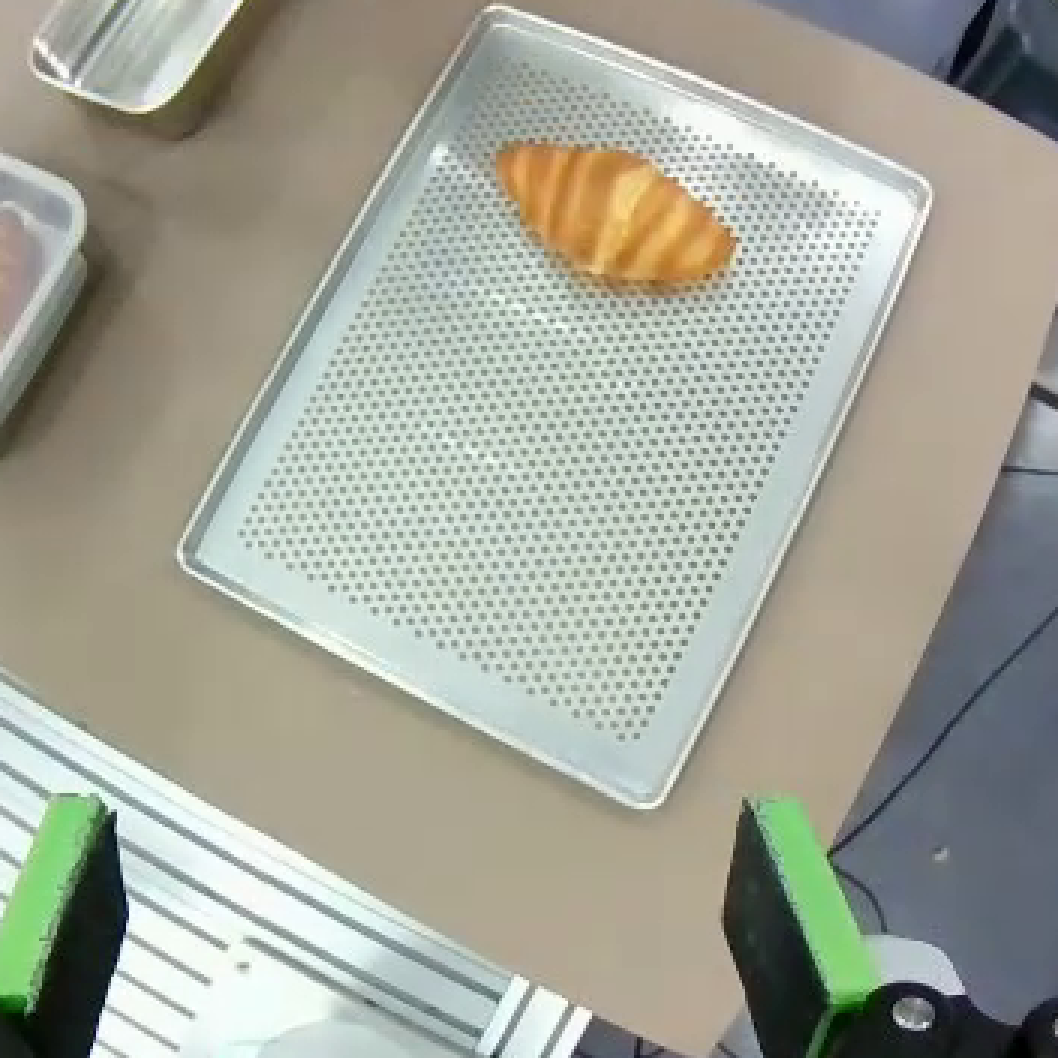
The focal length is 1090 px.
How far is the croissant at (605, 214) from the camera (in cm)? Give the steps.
Real span: about 11.7 cm
Edges: (517, 207), (720, 224)
Apparent span = sqrt((720 - 517)^2 + (224 - 207)^2) = 204 px
Depth = focal length * real span / apparent span = 1090 * 11.7 / 204 = 62.5 cm
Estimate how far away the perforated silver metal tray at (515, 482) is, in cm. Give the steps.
Real span: about 30.8 cm
Edges: (331, 270), (804, 506)
Apparent span = sqrt((804 - 331)^2 + (506 - 270)^2) = 529 px
Depth = focal length * real span / apparent span = 1090 * 30.8 / 529 = 63.5 cm
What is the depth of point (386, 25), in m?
0.674
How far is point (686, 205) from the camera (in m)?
0.582
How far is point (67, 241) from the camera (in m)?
0.609
